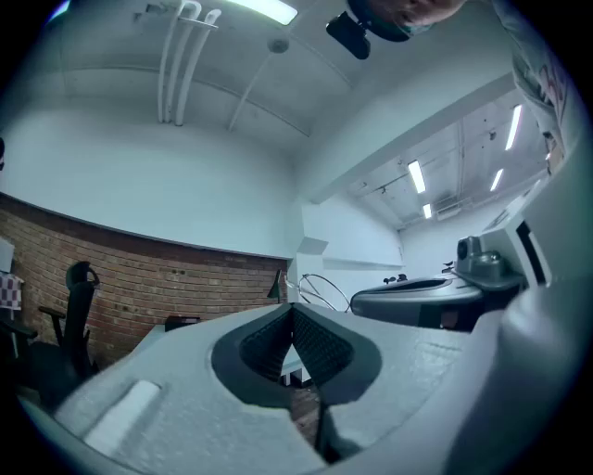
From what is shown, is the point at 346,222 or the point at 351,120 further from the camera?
the point at 346,222

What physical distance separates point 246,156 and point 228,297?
1676mm

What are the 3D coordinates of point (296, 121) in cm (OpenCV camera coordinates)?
(1.3, -169.8, 173.5)

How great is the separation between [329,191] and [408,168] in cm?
253.0

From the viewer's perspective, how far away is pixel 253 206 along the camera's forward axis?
1.466 meters

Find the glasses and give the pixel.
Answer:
[319,289]

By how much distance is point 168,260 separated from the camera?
919 mm

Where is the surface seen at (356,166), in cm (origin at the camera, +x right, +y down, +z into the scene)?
(62.9, -71.8, 128.3)

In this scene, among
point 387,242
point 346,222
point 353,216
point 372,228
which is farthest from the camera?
point 387,242

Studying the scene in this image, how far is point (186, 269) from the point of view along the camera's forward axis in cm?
99.8

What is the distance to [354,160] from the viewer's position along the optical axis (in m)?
1.278

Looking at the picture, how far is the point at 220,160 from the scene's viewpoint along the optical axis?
4.489 ft

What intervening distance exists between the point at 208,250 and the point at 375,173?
10.952ft

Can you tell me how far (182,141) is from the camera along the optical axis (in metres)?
1.112

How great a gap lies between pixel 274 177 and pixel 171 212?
4.286 feet

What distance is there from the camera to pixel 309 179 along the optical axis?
70.70 inches

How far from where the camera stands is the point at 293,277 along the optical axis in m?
1.517

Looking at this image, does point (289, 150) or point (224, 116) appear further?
point (289, 150)
